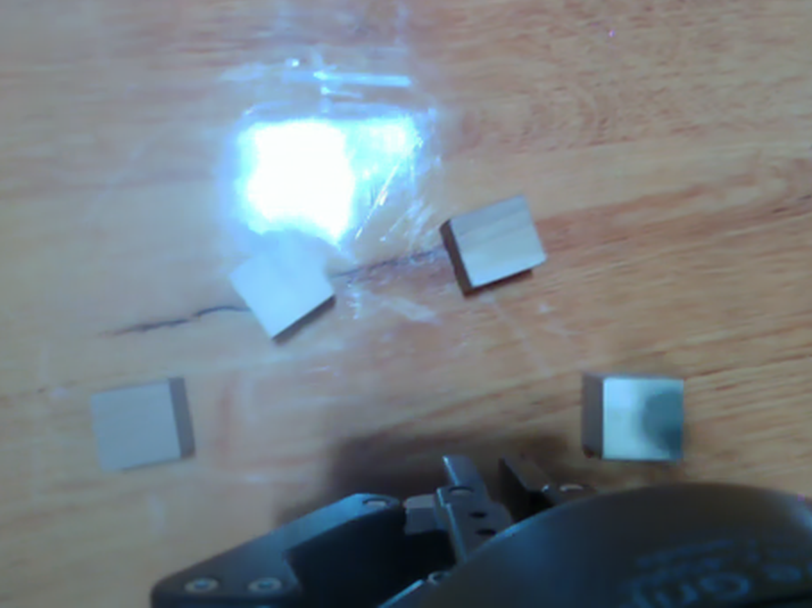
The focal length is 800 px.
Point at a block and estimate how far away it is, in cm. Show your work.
Location: (140, 414)
Edges: (95, 434), (190, 416)
Span in the image = sqrt((190 - 95)**2 + (434 - 416)**2) = 97 px
Real span ~ 3.5 cm
Depth = focal length * real span / span in the image = 800 * 3.5 / 97 = 28.9 cm
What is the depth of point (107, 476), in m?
0.327
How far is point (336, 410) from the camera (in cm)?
33.0
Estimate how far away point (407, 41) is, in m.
0.332
